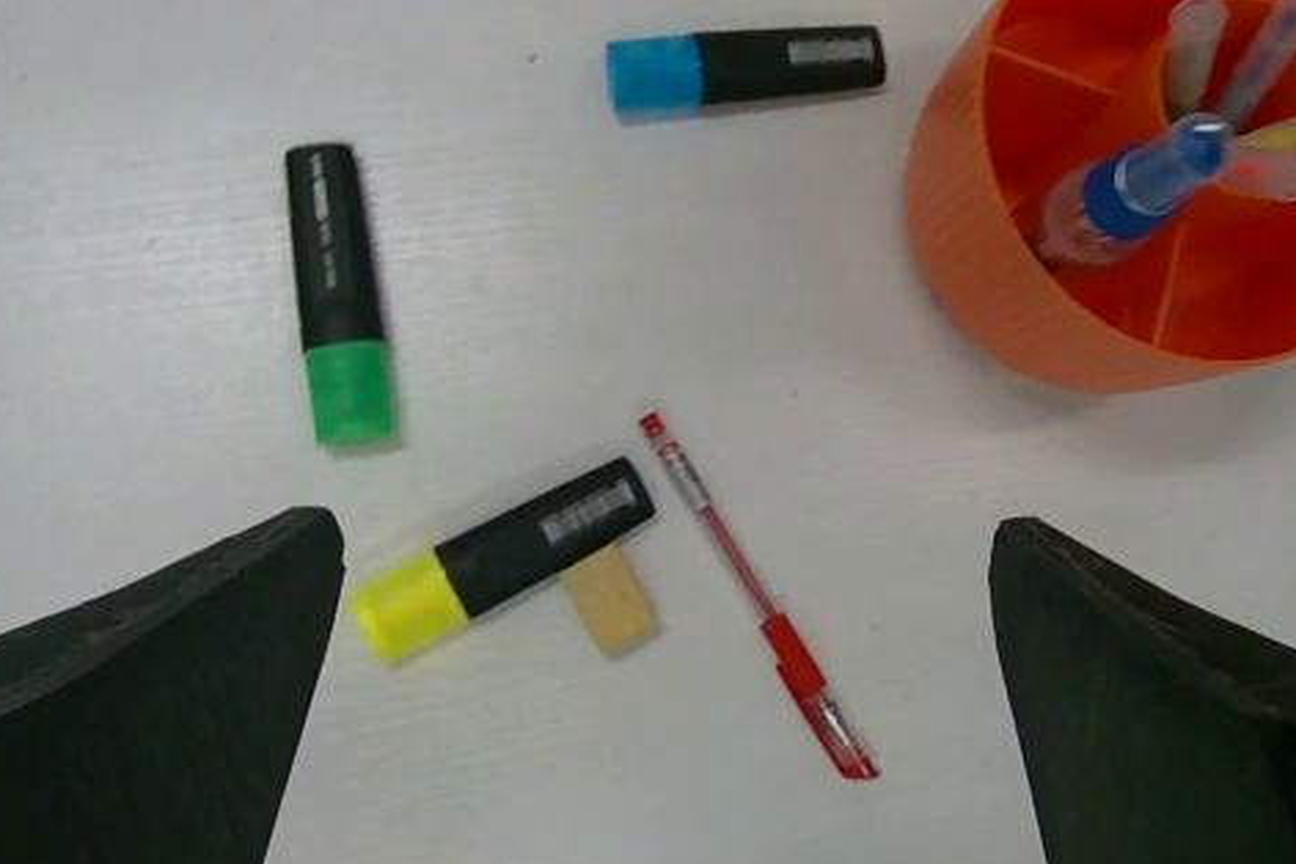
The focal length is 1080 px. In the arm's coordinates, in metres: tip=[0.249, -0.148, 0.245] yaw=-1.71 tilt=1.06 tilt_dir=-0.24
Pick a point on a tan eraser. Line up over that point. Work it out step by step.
Tan eraser: at (612, 603)
Where the gripper would land: (569, 571)
Error right in the image ≈ 0.014 m
Error up in the image ≈ -0.011 m
Image right, in the arm's axes = (cos(yaw), sin(yaw)) = (cos(-1.71), sin(-1.71)) = (-0.139, -0.990)
Image up, in the arm's axes = (-sin(yaw), cos(yaw)) = (0.990, -0.139)
Move = error right × image right + error up × image up = 0.014 × (-0.139, -0.990) + (-0.011) × (0.990, -0.139) = (-0.013, -0.012) m
Target = tip + move = (0.249, -0.148) + (-0.013, -0.012) = (0.236, -0.160) m
Length of the move = √((-0.013)² + (-0.012)²) = 0.018 m
Lined up to begin with (within 0.02 m)? 0.018 < 0.02, so yes
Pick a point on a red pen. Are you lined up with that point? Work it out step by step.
Red pen: at (796, 661)
Where the gripper would land: (569, 571)
Error right in the image ≈ 0.079 m
Error up in the image ≈ -0.030 m
Image right, in the arm's axes = (cos(yaw), sin(yaw)) = (cos(-1.71), sin(-1.71)) = (-0.139, -0.990)
Image up, in the arm's axes = (-sin(yaw), cos(yaw)) = (0.990, -0.139)
Move = error right × image right + error up × image up = 0.079 × (-0.139, -0.990) + (-0.030) × (0.990, -0.139) = (-0.041, -0.074) m
Target = tip + move = (0.249, -0.148) + (-0.041, -0.074) = (0.208, -0.222) m
Length of the move = √((-0.041)² + (-0.074)²) = 0.085 m
Lined up (within 0.02 m)? 0.085 ≥ 0.02, so no
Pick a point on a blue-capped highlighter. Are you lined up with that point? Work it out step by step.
Blue-capped highlighter: at (741, 72)
Where the gripper would land: (569, 571)
Error right in the image ≈ 0.057 m
Error up in the image ≈ 0.179 m
Image right, in the arm's axes = (cos(yaw), sin(yaw)) = (cos(-1.71), sin(-1.71)) = (-0.139, -0.990)
Image up, in the arm's axes = (-sin(yaw), cos(yaw)) = (0.990, -0.139)
Move = error right × image right + error up × image up = 0.057 × (-0.139, -0.990) + 0.179 × (0.990, -0.139) = (0.169, -0.081) m
Target = tip + move = (0.249, -0.148) + (0.169, -0.081) = (0.418, -0.229) m
Length of the move = √(0.169² + (-0.081)²) = 0.187 m
Lined up (within 0.02 m)? 0.187 ≥ 0.02, so no
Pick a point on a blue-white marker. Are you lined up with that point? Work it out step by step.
Blue-white marker: at (1146, 185)
Where the gripper would land: (569, 571)
Error right in the image ≈ 0.132 m
Error up in the image ≈ 0.092 m
Image right, in the arm's axes = (cos(yaw), sin(yaw)) = (cos(-1.71), sin(-1.71)) = (-0.139, -0.990)
Image up, in the arm's axes = (-sin(yaw), cos(yaw)) = (0.990, -0.139)
Move = error right × image right + error up × image up = 0.132 × (-0.139, -0.990) + 0.092 × (0.990, -0.139) = (0.073, -0.143) m
Target = tip + move = (0.249, -0.148) + (0.073, -0.143) = (0.322, -0.291) m
Length of the move = √(0.073² + (-0.143)²) = 0.161 m
Lined up (within 0.02 m)? 0.161 ≥ 0.02, so no
